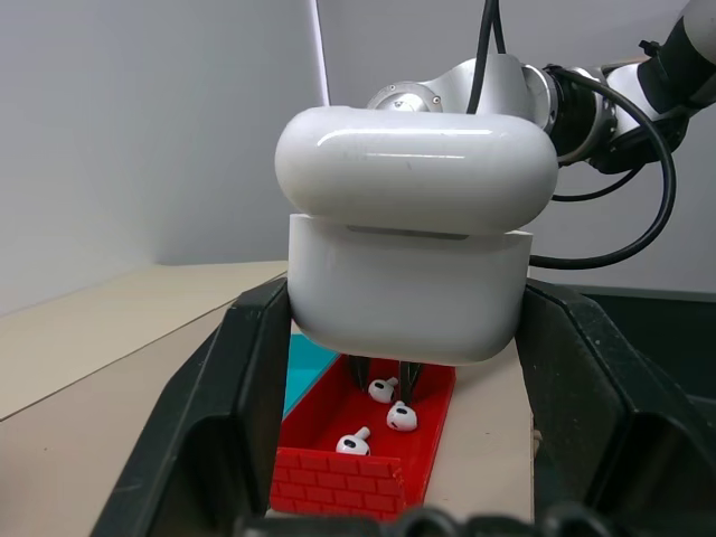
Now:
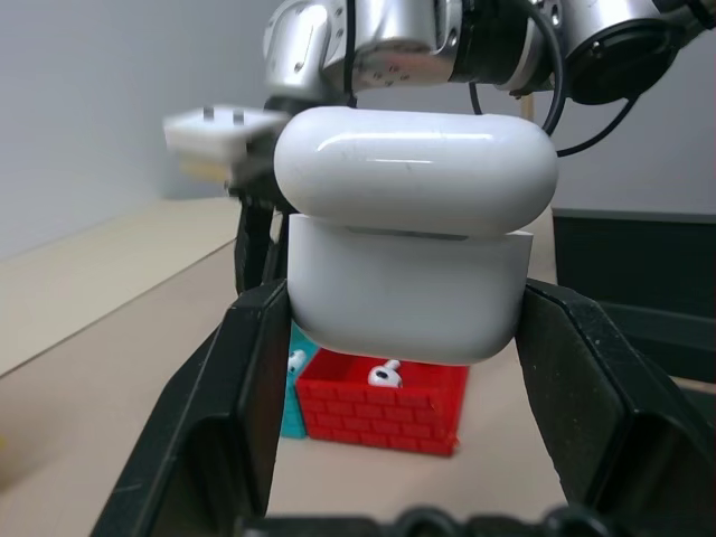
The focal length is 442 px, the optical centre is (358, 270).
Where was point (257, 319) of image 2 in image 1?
on the gripper
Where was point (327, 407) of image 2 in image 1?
[290, 476]
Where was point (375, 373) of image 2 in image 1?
[343, 441]
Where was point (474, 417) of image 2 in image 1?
[441, 491]
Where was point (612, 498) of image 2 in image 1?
on the gripper
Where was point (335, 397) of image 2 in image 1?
[298, 465]
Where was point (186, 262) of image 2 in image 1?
[175, 326]
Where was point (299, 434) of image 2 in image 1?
hidden
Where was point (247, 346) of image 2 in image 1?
on the gripper
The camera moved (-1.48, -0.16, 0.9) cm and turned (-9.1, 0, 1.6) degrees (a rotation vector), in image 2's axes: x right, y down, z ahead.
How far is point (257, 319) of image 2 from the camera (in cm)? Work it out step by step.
Same point in image 1: it moves with the camera, so can't triangulate
Depth ≈ 7.8 cm
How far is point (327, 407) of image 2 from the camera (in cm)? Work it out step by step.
Same point in image 1: (290, 476)
Lens distortion: small
Without the rotation = (290, 476) rotated by (9.1, 0, -1.6) degrees = (298, 397)
Disparity in x = 298 − 327 = -29 px
Pixels from centre = 298 − 358 = -60 px
Depth = (focal length × move right − pixels from centre × move ahead) / disparity = (442 × (-1.48) − (-60) × 0.9) / (-29) = (-654.16 − (-54)) / (-29) = -600.16 / (-29) = 20.7 cm
